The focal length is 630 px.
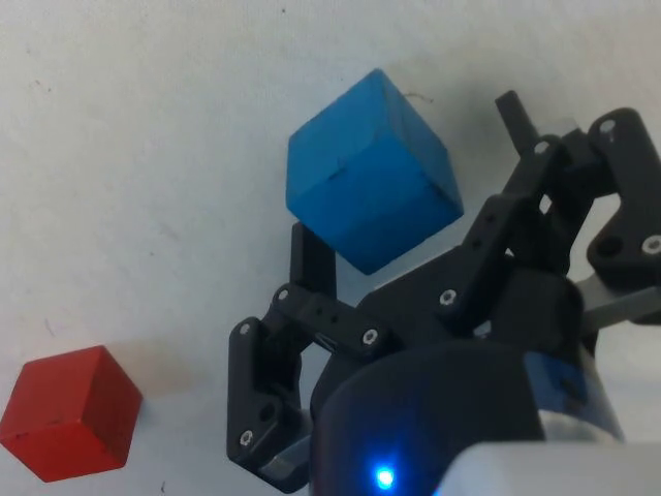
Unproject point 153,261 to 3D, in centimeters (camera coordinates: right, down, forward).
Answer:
(-9.0, 0.1, 31.6)

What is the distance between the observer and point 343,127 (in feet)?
0.79

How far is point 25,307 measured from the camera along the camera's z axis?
1.092 ft

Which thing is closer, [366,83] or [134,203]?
[366,83]

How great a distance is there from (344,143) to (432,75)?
0.177 ft

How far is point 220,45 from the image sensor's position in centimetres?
24.5

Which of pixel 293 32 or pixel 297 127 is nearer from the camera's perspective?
pixel 293 32

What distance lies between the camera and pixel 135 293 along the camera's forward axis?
330 mm

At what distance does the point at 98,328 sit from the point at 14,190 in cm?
9.3

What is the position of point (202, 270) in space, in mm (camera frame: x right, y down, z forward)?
(-66, 6, 321)

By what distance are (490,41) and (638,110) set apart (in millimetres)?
76

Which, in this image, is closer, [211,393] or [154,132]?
[154,132]

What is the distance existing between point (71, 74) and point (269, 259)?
0.401 ft

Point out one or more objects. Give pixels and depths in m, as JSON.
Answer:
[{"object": "blue cube", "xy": [373, 171], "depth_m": 0.226}]

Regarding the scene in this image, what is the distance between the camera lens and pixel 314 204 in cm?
23.4

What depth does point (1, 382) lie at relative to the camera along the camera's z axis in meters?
0.37

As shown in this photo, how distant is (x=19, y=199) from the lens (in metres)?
0.29

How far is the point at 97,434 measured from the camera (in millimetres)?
329
